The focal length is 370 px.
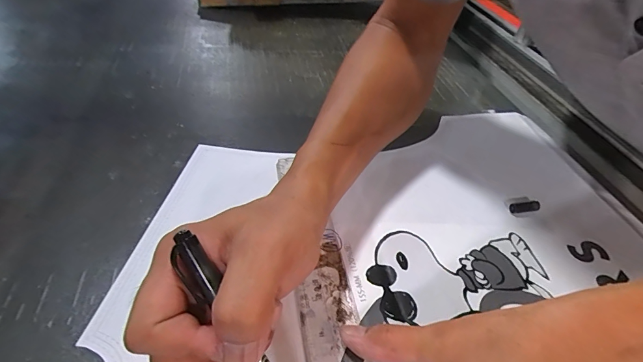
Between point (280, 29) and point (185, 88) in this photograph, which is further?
point (280, 29)

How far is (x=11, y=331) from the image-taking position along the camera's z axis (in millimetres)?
227

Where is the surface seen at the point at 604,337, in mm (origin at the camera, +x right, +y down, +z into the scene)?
(146, 81, 191)

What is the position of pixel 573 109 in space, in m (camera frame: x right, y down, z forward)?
(0.337, -0.096, 0.495)

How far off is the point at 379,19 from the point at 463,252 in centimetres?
22.9

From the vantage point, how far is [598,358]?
0.611 feet

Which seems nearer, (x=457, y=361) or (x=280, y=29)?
(x=457, y=361)

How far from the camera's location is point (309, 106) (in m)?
0.441

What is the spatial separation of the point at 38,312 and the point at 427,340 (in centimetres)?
24.5

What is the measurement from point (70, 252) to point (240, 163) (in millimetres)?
156

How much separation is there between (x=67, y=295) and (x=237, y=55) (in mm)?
374

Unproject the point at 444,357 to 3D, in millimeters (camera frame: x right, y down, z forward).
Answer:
(70, 100, 210)

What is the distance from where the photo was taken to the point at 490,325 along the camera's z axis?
0.211 metres

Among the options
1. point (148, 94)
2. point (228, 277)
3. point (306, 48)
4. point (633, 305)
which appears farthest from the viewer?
point (306, 48)

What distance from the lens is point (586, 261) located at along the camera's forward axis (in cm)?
31.2

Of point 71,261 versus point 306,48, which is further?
point 306,48

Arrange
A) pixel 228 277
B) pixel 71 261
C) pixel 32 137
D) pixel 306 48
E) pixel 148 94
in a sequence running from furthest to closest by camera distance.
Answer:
pixel 306 48 → pixel 148 94 → pixel 32 137 → pixel 71 261 → pixel 228 277

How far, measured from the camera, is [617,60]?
25.6 centimetres

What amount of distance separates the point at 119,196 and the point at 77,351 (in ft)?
0.428

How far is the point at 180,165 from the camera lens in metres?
0.348

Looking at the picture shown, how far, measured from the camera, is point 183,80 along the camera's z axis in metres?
0.452

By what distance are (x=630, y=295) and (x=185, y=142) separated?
0.366m

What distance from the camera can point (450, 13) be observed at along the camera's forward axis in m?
0.340
